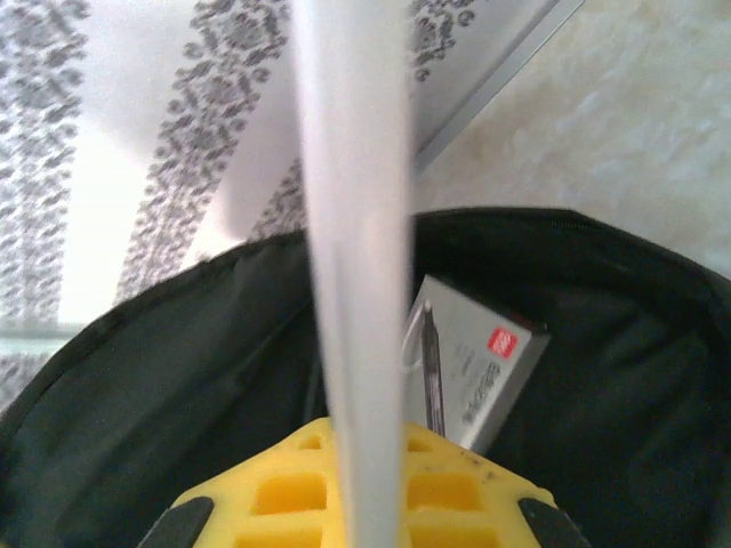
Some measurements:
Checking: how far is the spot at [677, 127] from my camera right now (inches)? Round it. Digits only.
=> 11
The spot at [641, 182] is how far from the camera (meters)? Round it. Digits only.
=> 0.28
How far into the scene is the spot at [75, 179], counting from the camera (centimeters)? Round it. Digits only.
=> 45
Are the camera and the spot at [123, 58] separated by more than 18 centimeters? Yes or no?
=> yes
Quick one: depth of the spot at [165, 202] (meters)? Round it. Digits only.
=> 0.50
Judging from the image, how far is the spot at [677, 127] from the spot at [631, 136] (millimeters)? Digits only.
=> 27
